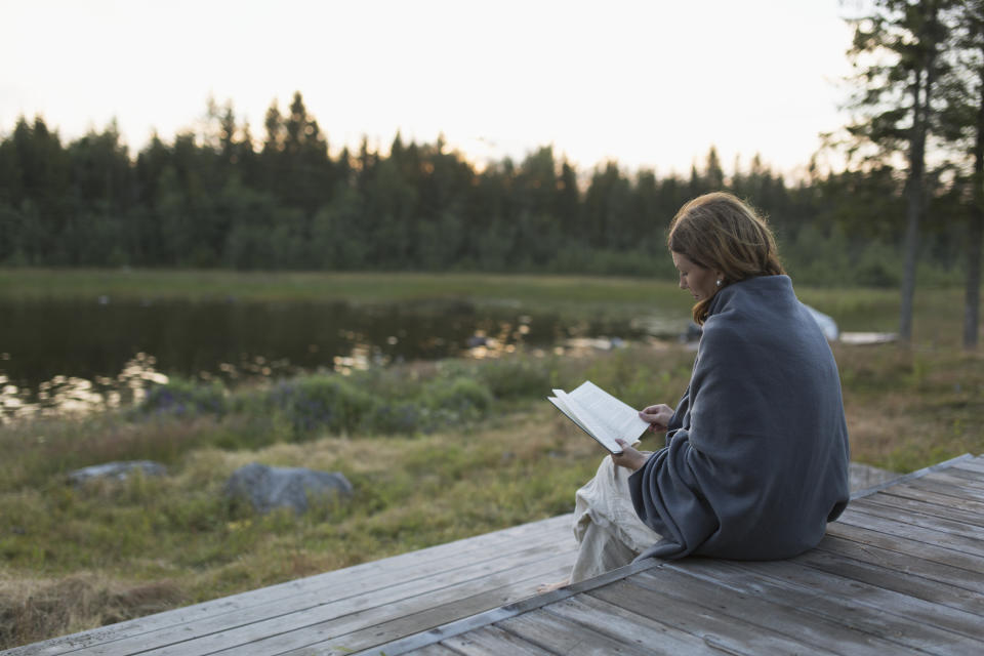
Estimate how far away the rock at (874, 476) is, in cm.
500.4
